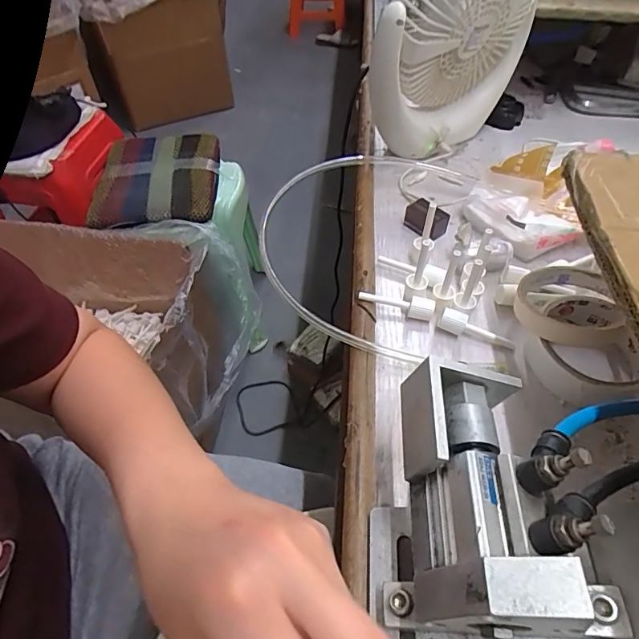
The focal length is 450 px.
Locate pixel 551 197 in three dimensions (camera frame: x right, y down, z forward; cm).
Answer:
(23.6, -12.4, 46.1)

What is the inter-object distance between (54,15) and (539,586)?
6.815ft

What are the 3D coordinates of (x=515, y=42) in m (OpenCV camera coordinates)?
(0.219, -0.309, 0.505)

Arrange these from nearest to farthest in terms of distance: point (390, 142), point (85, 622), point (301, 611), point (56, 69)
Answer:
point (301, 611)
point (85, 622)
point (390, 142)
point (56, 69)

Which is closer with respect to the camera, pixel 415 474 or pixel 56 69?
pixel 415 474

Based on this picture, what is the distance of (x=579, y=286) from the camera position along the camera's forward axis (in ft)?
1.258

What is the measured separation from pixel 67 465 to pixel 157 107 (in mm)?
1784

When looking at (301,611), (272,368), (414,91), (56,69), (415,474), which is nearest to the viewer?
(301,611)

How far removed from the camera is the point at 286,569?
15.2 centimetres

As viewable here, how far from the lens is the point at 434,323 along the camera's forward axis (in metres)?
0.389

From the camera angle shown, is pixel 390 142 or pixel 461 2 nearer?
pixel 461 2

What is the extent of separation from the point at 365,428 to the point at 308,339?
82.9cm

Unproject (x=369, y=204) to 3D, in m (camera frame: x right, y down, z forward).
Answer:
(0.053, -0.121, 0.476)

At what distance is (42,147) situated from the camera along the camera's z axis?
1024 millimetres

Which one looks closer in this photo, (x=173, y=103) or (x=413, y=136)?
(x=413, y=136)

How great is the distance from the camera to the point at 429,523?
0.740 feet

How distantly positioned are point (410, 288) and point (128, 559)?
0.337 meters

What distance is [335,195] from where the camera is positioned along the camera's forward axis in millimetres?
1570

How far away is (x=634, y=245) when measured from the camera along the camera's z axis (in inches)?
9.75

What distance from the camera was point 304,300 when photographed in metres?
1.537

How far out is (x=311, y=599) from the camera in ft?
0.488

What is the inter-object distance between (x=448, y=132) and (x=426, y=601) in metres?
0.477
